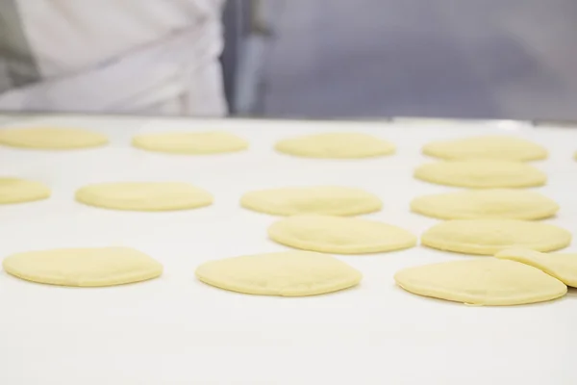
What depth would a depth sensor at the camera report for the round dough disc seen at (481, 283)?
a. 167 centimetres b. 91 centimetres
b.
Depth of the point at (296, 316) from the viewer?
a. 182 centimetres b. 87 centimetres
b.
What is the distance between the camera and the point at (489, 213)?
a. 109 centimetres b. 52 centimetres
a.
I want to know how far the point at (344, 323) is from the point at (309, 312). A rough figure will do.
3 centimetres
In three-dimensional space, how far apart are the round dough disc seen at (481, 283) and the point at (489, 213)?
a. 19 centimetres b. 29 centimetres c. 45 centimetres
a.
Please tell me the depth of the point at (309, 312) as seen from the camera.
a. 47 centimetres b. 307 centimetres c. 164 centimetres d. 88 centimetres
d.
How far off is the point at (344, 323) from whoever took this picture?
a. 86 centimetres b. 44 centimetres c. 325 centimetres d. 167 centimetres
a.
